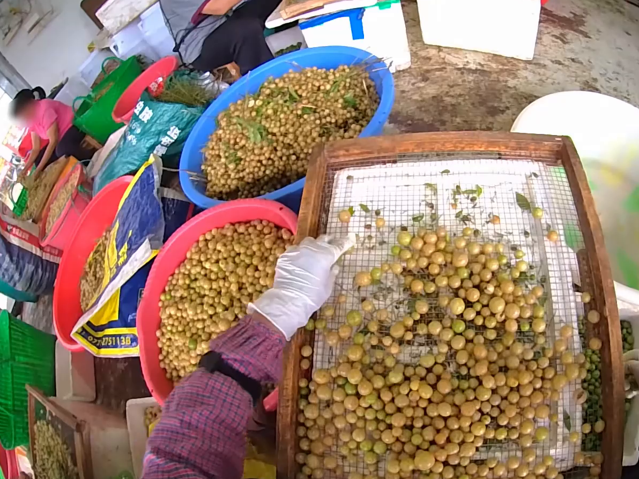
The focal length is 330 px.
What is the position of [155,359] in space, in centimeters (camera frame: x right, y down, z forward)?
(-37.5, 24.1, 62.5)

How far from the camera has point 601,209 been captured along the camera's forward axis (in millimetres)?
561

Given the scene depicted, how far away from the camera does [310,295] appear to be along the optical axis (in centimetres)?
36.0

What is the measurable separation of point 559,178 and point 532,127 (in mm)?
257

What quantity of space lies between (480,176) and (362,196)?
0.187m

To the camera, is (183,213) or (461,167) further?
(183,213)

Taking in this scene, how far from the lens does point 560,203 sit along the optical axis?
386mm

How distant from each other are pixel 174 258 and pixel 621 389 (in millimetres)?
838

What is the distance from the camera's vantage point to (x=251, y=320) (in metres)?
0.325

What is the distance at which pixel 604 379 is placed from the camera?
256 millimetres

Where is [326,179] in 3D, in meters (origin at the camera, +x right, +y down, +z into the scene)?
(0.010, -0.100, 0.540)

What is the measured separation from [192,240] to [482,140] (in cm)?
61.6

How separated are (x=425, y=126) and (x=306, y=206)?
0.604 m

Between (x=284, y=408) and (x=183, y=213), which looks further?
(x=183, y=213)

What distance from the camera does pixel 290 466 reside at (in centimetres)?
34.5

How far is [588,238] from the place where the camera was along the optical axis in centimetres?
33.5

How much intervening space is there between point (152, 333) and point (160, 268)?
5.62 inches

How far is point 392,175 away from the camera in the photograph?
0.506 metres

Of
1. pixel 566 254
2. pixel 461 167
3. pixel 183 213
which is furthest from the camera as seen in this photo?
pixel 183 213

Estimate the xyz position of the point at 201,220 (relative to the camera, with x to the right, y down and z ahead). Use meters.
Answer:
(-0.269, -0.048, 0.710)

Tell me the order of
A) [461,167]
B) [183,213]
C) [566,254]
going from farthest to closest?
[183,213] > [461,167] > [566,254]

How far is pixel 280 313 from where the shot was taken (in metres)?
0.337
